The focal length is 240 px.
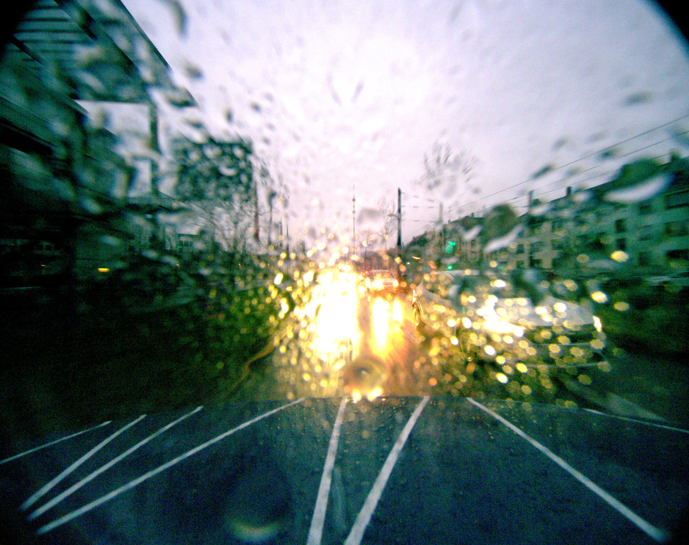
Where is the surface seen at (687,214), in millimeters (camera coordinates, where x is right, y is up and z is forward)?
(36404, 6399, 25787)

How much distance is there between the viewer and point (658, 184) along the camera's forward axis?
28.7m

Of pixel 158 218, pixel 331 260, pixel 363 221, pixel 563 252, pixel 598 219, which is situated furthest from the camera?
pixel 563 252

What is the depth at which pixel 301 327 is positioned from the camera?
747 centimetres

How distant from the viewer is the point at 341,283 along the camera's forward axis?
17.3 meters

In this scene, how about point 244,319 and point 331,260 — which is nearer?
point 244,319

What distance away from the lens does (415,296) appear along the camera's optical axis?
6528 mm

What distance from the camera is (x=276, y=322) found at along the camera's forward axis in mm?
7069

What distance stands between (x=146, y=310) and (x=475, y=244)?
75280mm

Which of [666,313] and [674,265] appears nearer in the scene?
[666,313]

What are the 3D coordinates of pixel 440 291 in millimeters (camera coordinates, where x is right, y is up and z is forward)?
(2339, -392, 5951)

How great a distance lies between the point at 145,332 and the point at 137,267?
41.9 feet

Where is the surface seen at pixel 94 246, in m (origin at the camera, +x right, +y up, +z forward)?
(-15.10, 1.71, 14.53)

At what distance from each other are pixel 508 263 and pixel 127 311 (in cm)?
5975

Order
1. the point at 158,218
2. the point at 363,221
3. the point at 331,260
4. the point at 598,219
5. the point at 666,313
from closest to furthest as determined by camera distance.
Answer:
1. the point at 666,313
2. the point at 331,260
3. the point at 158,218
4. the point at 363,221
5. the point at 598,219

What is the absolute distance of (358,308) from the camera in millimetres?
10495

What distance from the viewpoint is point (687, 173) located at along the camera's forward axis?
26457mm

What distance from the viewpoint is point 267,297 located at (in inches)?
545

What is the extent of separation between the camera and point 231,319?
7.39 m

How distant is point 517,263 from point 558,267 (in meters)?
8.79

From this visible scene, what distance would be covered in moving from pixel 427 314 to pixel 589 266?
45030mm

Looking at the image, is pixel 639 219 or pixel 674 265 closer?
pixel 674 265

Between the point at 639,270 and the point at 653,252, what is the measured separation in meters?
2.51
